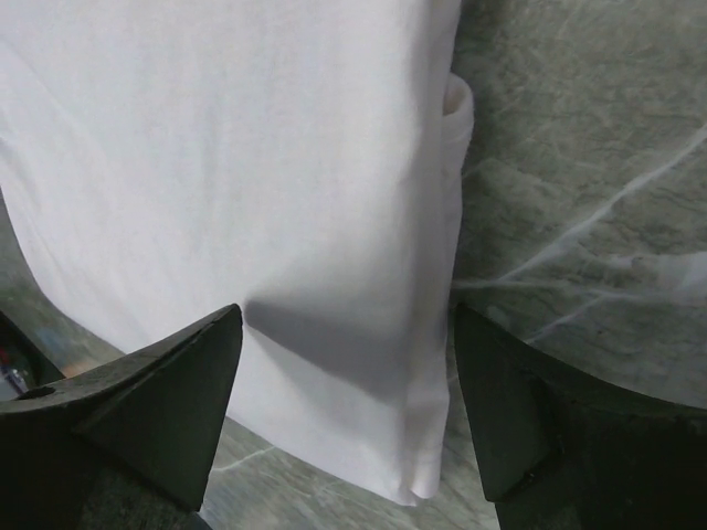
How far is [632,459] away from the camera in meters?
0.052

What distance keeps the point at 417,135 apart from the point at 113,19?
4.84 inches

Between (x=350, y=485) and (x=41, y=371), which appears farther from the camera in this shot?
(x=41, y=371)

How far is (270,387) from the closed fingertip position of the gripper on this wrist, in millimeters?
47

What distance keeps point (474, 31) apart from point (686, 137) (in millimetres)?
56

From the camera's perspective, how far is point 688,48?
91 millimetres

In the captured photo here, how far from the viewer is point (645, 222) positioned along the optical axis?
108 mm

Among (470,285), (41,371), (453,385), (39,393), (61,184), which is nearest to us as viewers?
(39,393)

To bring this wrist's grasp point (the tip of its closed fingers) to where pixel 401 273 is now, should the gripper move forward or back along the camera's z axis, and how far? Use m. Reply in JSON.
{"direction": "back", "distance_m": 0.033}

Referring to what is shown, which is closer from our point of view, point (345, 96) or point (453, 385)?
point (345, 96)

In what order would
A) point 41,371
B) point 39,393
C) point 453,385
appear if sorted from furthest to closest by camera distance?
point 41,371, point 453,385, point 39,393

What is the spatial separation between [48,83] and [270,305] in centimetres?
14.9

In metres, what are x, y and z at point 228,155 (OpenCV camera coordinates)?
(-0.043, -0.034, 0.138)

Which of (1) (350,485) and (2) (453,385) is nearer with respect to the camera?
(2) (453,385)

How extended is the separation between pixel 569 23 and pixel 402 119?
4.5 centimetres

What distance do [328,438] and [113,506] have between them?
3.98 inches

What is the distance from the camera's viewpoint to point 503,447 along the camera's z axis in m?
0.096

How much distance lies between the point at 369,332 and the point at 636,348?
76mm

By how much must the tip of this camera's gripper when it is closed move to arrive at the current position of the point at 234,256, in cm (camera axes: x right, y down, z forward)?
(-3.9, -2.1, 0.2)

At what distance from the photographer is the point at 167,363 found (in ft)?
0.307

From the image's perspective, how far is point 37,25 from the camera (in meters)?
0.176

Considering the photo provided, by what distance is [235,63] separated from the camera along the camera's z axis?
12.5 centimetres

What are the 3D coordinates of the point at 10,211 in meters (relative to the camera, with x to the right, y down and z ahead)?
(-0.219, -0.032, 0.268)

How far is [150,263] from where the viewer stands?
0.186 meters

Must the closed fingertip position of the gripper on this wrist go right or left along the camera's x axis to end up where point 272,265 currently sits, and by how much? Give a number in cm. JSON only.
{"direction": "left", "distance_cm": 2.4}

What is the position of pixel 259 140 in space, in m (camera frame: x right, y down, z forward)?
(-0.031, -0.036, 0.128)

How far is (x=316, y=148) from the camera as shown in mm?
117
